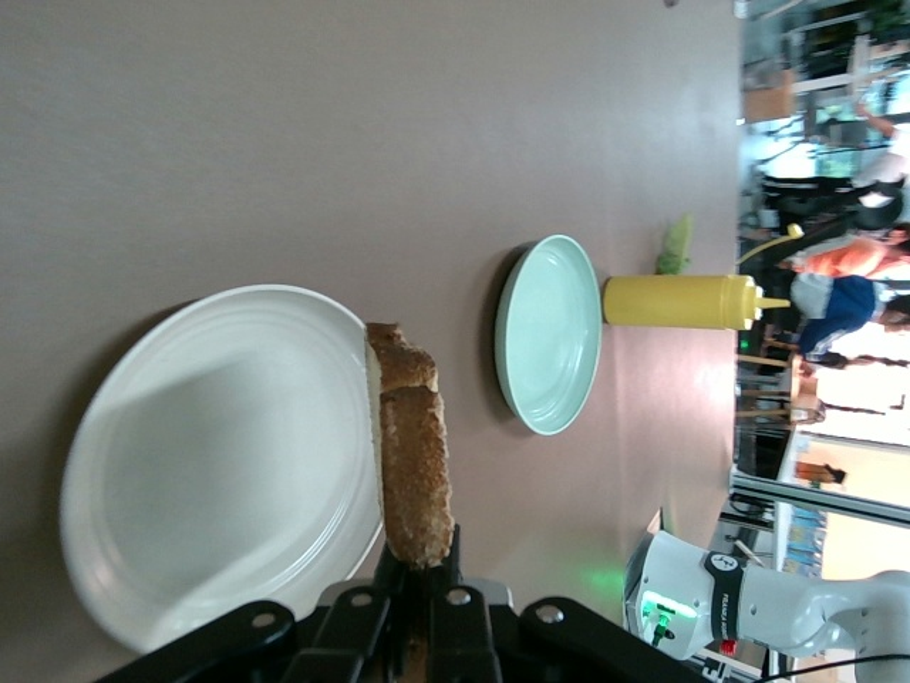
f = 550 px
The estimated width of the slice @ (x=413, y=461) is 1.7 cm.
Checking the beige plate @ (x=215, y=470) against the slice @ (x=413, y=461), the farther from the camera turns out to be the beige plate.
